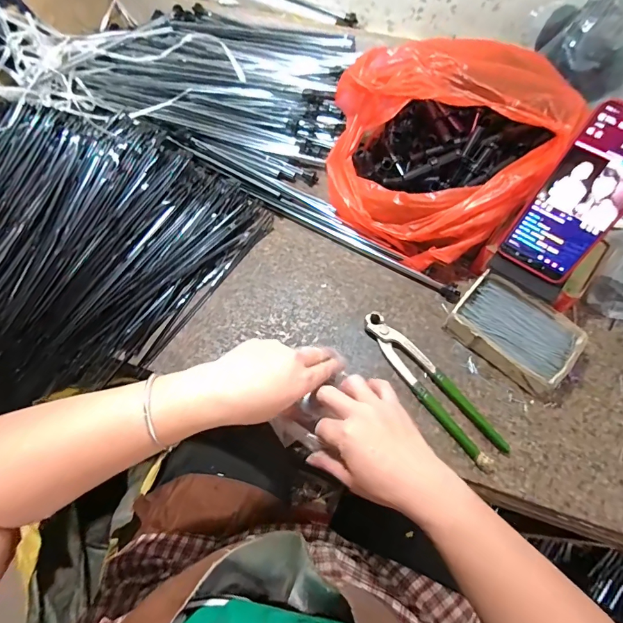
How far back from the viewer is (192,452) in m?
0.538

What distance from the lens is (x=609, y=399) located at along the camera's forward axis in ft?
1.360

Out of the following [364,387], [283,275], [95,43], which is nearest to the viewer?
[364,387]

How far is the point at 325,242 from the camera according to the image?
0.517 m

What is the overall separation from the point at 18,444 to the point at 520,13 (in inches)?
31.64

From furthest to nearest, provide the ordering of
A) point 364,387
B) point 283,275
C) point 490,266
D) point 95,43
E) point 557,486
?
point 95,43, point 283,275, point 490,266, point 557,486, point 364,387

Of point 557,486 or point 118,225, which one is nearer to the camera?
point 557,486

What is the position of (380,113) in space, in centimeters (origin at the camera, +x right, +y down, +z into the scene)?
(9.6, -27.2, 52.2)

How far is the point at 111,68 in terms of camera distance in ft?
1.968

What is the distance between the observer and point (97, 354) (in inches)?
17.30

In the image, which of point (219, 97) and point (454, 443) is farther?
point (219, 97)

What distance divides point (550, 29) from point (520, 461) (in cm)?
57.3

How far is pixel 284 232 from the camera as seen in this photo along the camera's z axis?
52.6cm

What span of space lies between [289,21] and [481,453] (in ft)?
2.429

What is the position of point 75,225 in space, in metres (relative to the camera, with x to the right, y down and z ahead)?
(-0.284, -0.104, 0.457)

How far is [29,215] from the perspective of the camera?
0.462 meters

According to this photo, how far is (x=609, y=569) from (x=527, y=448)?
2.384ft

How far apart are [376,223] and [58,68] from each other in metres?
0.502

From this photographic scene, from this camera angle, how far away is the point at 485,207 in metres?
0.415

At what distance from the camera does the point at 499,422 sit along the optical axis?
405 mm

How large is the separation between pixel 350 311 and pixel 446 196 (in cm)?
17.3

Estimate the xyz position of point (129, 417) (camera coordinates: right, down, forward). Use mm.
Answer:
(-130, 76, 269)

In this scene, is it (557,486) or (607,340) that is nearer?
(557,486)
